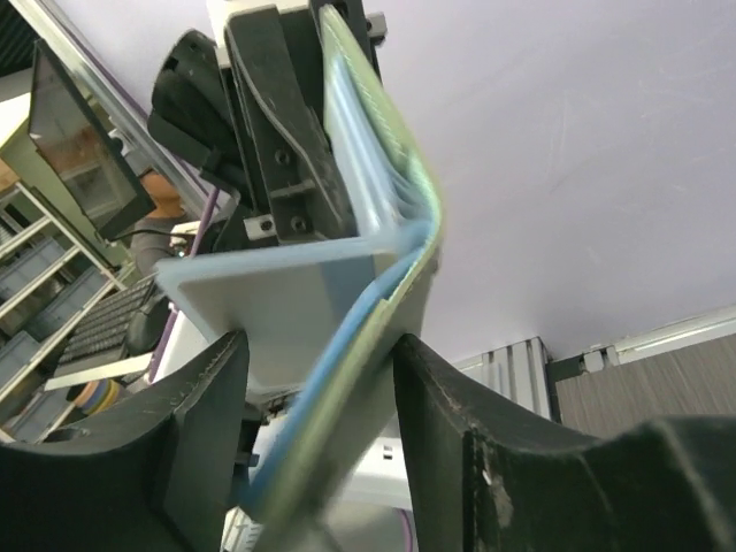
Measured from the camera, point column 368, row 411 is 136mm away.
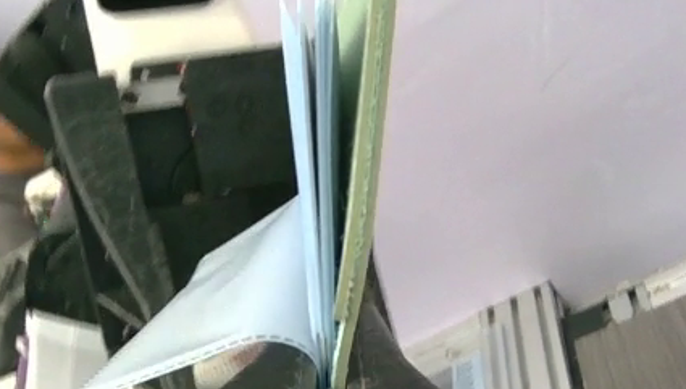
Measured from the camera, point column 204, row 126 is 241mm away.
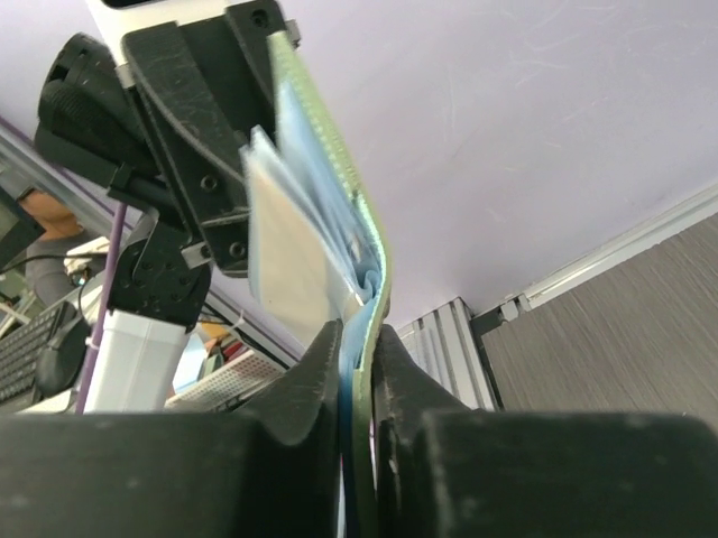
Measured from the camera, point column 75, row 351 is 564mm away.
